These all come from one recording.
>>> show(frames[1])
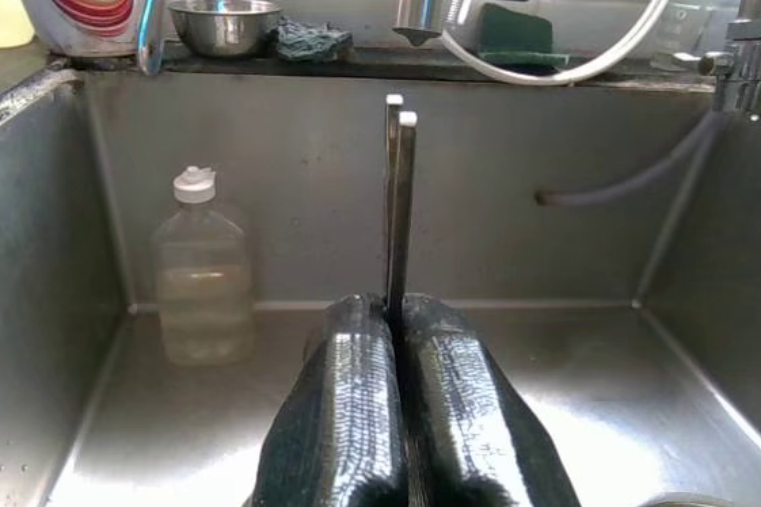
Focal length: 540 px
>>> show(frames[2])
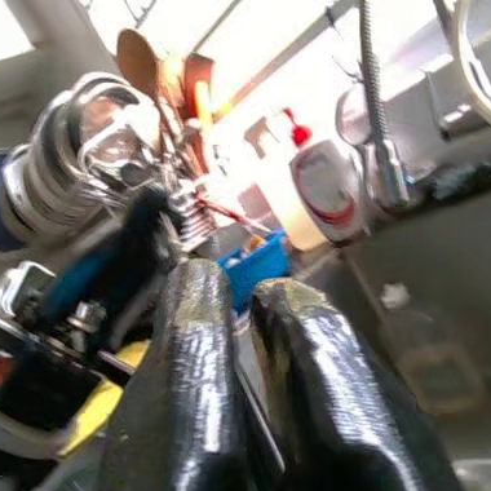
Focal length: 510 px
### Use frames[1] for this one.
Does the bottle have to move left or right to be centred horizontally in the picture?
Right

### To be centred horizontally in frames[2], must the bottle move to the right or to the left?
Left

